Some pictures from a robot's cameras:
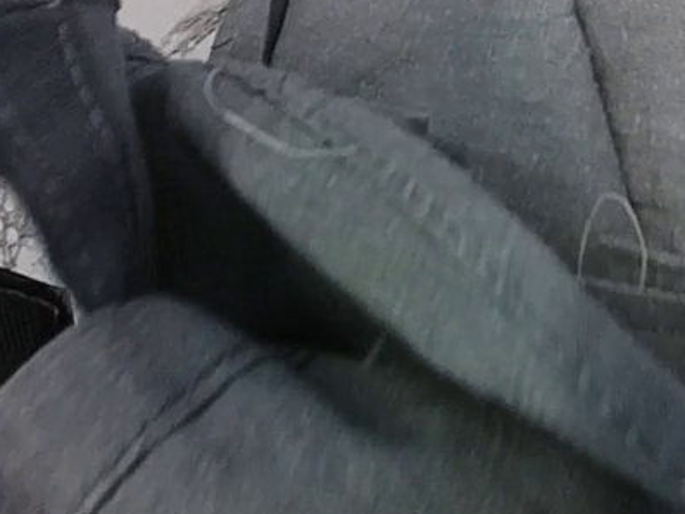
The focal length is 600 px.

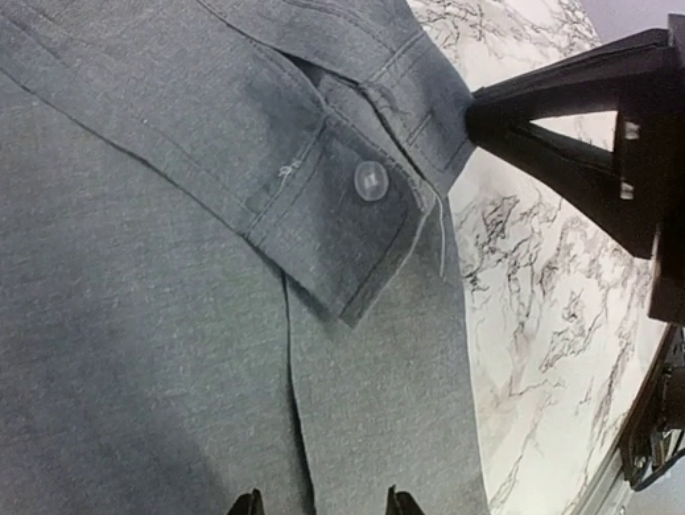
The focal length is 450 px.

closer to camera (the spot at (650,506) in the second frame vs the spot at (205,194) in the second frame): The spot at (205,194) in the second frame.
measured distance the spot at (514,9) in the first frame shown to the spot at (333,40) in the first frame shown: 56 millimetres.
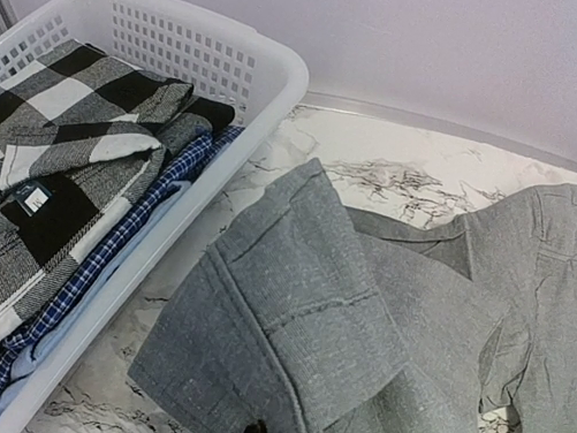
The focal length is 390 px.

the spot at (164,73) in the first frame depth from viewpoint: 117 millimetres.
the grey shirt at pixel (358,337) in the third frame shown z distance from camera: 101 millimetres.
